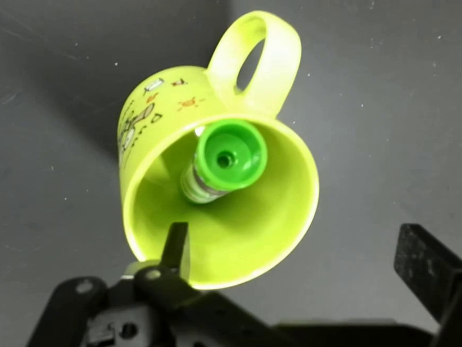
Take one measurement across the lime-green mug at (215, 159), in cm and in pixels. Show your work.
Actual size ≈ 11.7 cm
Endpoints: (203, 67), (232, 285)
Apparent size = √((232 - 203)² + (285 - 67)²) = 220 px
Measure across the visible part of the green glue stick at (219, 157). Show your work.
Actual size ≈ 2.6 cm
Endpoints: (207, 125), (233, 190)
Apparent size = √((233 - 207)² + (190 - 125)²) = 70 px
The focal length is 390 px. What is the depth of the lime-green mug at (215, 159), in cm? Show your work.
Depth = focal length · actual size / apparent size = 390 · 11.7 / 220 = 20.7 cm
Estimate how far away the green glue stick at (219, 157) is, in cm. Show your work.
Depth = focal length · actual size / apparent size = 390 · 2.6 / 70 = 14.5 cm
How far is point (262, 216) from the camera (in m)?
0.201
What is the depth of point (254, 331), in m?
0.084
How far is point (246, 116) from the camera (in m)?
0.148
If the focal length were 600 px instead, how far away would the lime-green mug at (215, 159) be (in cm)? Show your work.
Depth = focal length · actual size / apparent size = 600 · 11.7 / 220 = 31.9 cm
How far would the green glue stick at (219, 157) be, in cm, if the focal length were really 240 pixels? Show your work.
Depth = focal length · actual size / apparent size = 240 · 2.6 / 70 = 8.9 cm
